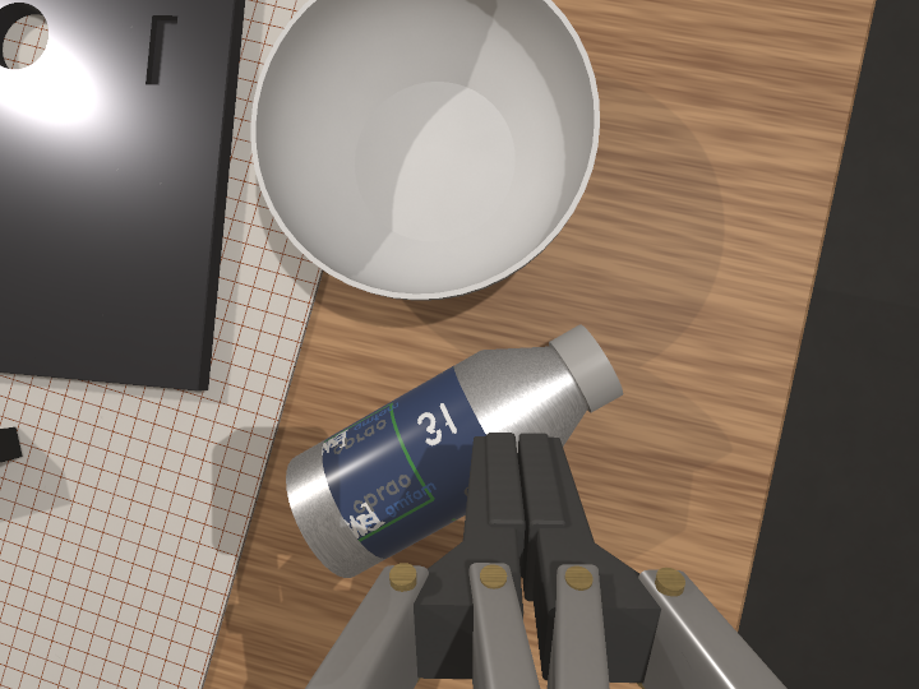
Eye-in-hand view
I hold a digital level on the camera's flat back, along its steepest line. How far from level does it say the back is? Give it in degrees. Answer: around 5 deg
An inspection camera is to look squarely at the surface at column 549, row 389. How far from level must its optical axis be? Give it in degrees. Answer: around 63 deg
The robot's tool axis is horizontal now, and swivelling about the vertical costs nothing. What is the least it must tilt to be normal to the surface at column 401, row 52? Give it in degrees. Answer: around 53 deg
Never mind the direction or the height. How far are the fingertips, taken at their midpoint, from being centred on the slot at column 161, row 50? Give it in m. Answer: around 0.218 m
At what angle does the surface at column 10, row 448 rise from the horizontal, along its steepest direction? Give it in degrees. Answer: around 90 deg
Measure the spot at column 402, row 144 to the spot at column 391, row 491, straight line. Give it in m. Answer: around 0.141 m
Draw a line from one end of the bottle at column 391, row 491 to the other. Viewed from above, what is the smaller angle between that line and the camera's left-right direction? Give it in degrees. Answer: around 30 deg
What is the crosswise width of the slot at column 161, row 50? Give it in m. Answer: around 0.012 m
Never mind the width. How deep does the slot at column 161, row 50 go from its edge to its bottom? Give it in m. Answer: around 0.003 m
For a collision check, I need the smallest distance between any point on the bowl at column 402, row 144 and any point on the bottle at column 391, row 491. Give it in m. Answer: around 0.021 m
